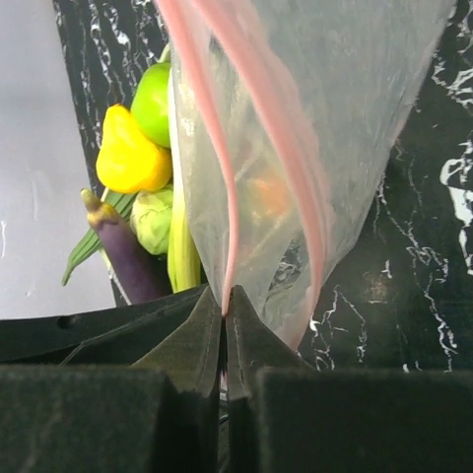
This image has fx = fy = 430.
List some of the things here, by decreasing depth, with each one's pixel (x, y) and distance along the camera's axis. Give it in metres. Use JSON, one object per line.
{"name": "green okra", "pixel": [90, 243], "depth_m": 0.540}
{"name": "purple eggplant", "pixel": [138, 274], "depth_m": 0.460}
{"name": "green cabbage", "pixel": [151, 212], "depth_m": 0.447}

